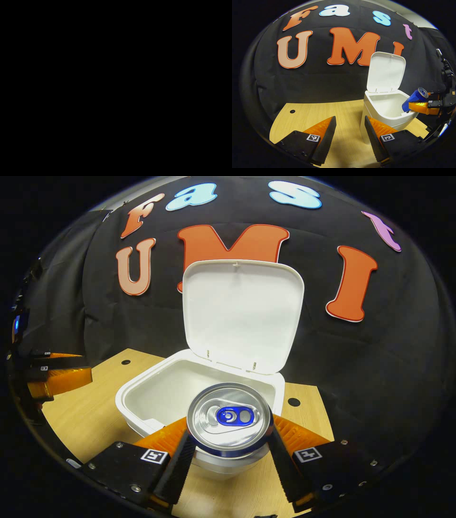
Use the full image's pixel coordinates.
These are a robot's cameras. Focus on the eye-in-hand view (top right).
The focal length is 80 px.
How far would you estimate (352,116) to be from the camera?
51.4 centimetres

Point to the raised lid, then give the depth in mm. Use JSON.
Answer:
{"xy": [385, 72], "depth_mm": 290}

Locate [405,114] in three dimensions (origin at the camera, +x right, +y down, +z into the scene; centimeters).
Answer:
(18.4, 10.8, 14.9)

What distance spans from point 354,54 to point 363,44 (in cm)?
11.6

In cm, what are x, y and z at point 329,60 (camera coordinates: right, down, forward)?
(-9.4, -17.4, 45.8)

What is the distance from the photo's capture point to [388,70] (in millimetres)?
285

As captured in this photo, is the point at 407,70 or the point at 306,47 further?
the point at 407,70

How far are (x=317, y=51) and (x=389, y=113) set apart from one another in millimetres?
641

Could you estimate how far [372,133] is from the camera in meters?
0.080

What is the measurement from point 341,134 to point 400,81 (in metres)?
0.489

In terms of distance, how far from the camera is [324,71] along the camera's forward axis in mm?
485

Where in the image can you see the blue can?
[415, 99]

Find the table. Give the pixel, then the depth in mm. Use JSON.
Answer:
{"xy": [305, 116], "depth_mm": 463}

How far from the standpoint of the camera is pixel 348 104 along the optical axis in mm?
645

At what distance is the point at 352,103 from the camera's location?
663 mm

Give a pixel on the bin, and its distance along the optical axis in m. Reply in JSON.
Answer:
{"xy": [387, 109], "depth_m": 0.374}

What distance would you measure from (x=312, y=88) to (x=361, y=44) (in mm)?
508

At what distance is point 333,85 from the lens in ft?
1.792

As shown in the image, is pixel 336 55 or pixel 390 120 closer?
pixel 390 120

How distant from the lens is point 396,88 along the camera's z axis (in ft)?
1.075

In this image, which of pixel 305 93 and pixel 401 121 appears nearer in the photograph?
pixel 401 121
